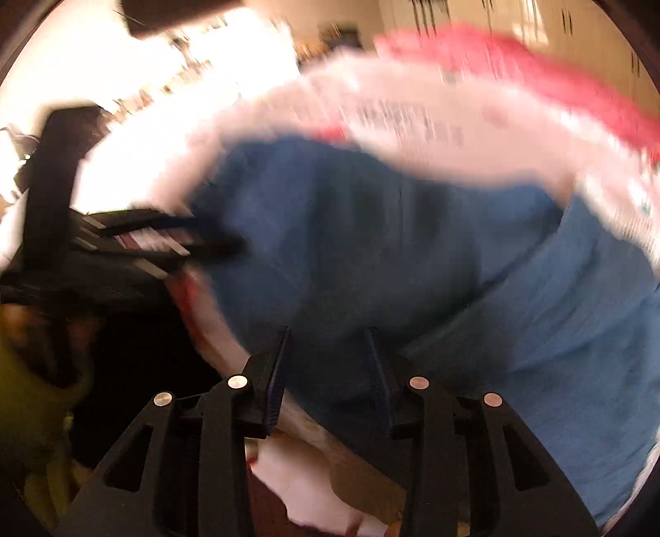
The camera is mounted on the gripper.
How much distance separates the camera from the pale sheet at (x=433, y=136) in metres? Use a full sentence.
Seen from the camera, the pale sheet at (x=433, y=136) lies at a depth of 0.258 metres.
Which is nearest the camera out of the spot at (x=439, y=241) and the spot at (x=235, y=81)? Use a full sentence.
Comparing the spot at (x=439, y=241) and the spot at (x=235, y=81), the smaller distance from the camera belongs to the spot at (x=439, y=241).
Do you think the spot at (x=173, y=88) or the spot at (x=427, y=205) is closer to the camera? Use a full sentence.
Checking the spot at (x=173, y=88) against the spot at (x=427, y=205), the one with less depth is the spot at (x=427, y=205).
